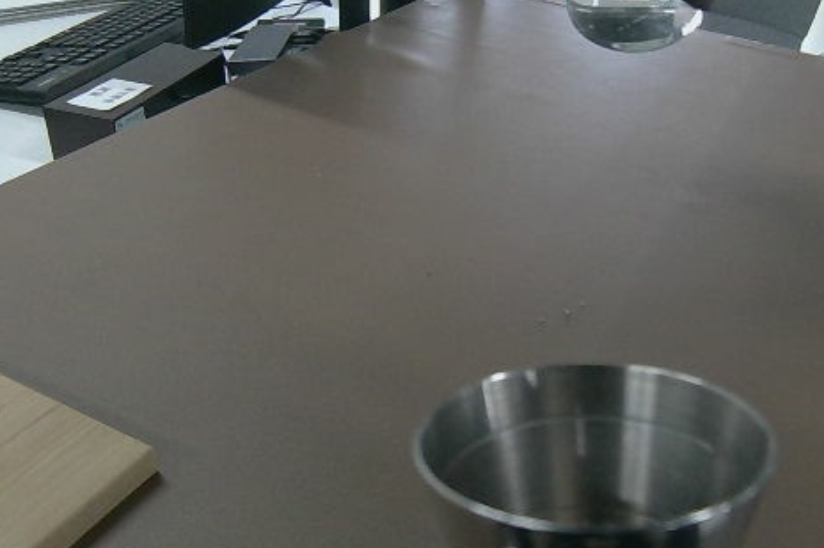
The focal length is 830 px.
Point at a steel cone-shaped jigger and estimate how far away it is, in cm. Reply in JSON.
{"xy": [597, 488], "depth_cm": 13.5}
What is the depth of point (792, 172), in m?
0.824
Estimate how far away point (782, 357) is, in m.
0.565
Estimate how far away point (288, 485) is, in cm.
42.6
